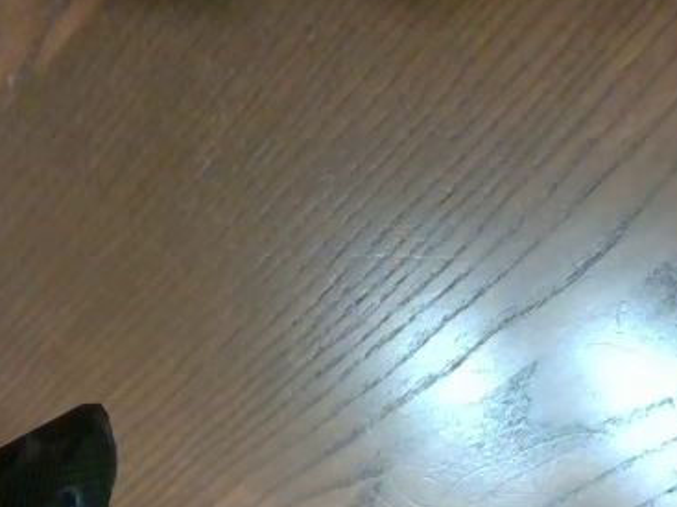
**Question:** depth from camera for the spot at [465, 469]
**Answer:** 22.2 centimeters

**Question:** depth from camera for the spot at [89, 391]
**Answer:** 23.5 centimeters

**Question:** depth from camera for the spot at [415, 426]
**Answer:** 21.9 centimeters

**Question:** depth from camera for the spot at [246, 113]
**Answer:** 18.9 centimeters

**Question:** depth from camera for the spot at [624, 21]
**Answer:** 16.1 centimeters

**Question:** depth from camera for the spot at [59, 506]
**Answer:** 8.9 centimeters

